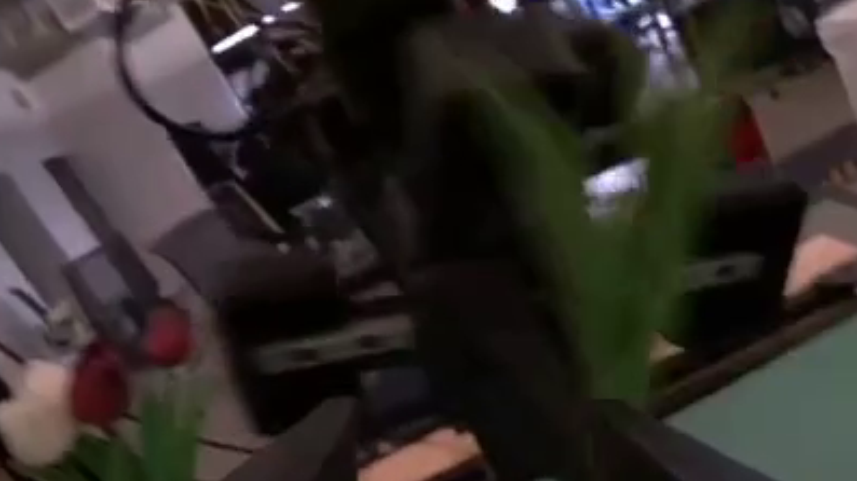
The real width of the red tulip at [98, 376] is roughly 3.0 cm.
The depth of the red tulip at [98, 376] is 39.3 cm.
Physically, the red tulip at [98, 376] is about 4.9 cm in length.
